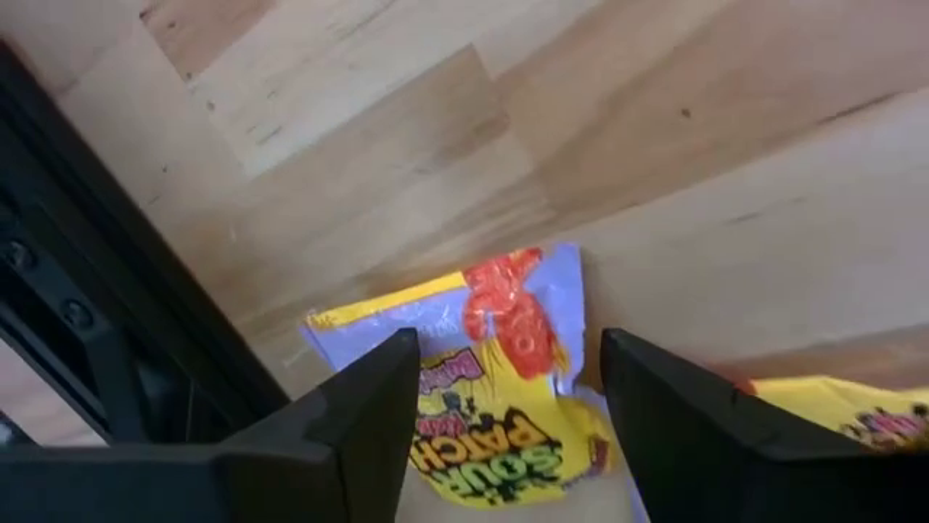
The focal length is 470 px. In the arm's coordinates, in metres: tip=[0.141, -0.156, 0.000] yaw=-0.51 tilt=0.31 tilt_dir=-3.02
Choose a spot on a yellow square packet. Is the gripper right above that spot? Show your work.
Yellow square packet: pixel (494, 392)
Going straight down, the gripper lands at: (512, 347)
Error right in the picture ≈ -0.003 m
Error up in the picture ≈ -0.007 m
Picture right, in the arm's axes = (cos(yaw), sin(yaw)) = (cos(-0.51), sin(-0.51)) = (0.873, -0.488)
Picture up, in the arm's axes = (-sin(yaw), cos(yaw)) = (0.488, 0.873)
Move = error right × picture right + error up × picture up = -0.003 × (0.873, -0.488) + (-0.007) × (0.488, 0.873) = (-0.006, -0.005) m
Goal = tip + move = (0.141, -0.156) + (-0.006, -0.005) = (0.135, -0.161) m
Length of the move = √((-0.006)² + (-0.005)²) = 0.008 m
Lined up (within 0.02 m)? 0.008 < 0.02, so yes
